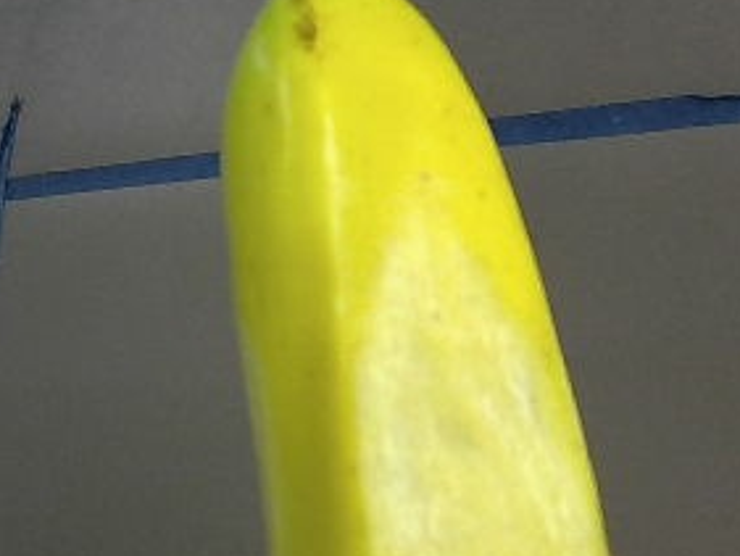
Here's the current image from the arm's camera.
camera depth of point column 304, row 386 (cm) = 13.3
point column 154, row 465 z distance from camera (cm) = 42.7
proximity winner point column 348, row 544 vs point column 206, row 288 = point column 348, row 544
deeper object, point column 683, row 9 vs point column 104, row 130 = point column 104, row 130
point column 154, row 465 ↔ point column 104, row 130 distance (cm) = 13.5
